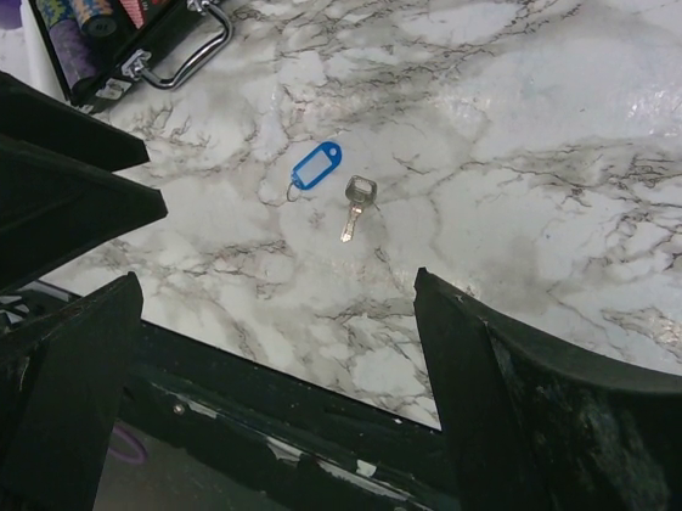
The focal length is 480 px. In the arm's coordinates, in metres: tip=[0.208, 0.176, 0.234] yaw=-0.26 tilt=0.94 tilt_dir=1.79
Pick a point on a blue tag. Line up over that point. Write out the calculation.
Blue tag: at (323, 158)
Where the gripper would land: (453, 230)
Gap right in the image ≈ -0.101 m
Gap up in the image ≈ 0.054 m
Image right, in the arm's axes = (cos(yaw), sin(yaw)) = (cos(-0.26), sin(-0.26)) = (0.966, -0.257)
Image up, in the arm's axes = (-sin(yaw), cos(yaw)) = (0.257, 0.966)
Move = gap right * image right + gap up * image up = -0.101 * (0.966, -0.257) + 0.054 * (0.257, 0.966) = (-0.084, 0.078) m
New position = tip + move = (0.208, 0.176) + (-0.084, 0.078) = (0.124, 0.254) m
Length of the move = sqrt((-0.084)^2 + 0.078^2) = 0.115 m
Lined up before moving (within 0.02 m)? 0.115 >= 0.02, so no
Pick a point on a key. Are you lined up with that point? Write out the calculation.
Key: at (361, 189)
Where the gripper would land: (453, 230)
Gap right in the image ≈ -0.069 m
Gap up in the image ≈ 0.029 m
Image right, in the arm's axes = (cos(yaw), sin(yaw)) = (cos(-0.26), sin(-0.26)) = (0.966, -0.257)
Image up, in the arm's axes = (-sin(yaw), cos(yaw)) = (0.257, 0.966)
Move = gap right * image right + gap up * image up = -0.069 * (0.966, -0.257) + 0.029 * (0.257, 0.966) = (-0.059, 0.046) m
New position = tip + move = (0.208, 0.176) + (-0.059, 0.046) = (0.149, 0.222) m
Length of the move = sqrt((-0.059)^2 + 0.046^2) = 0.075 m
Lined up (within 0.02 m)? 0.075 >= 0.02, so no
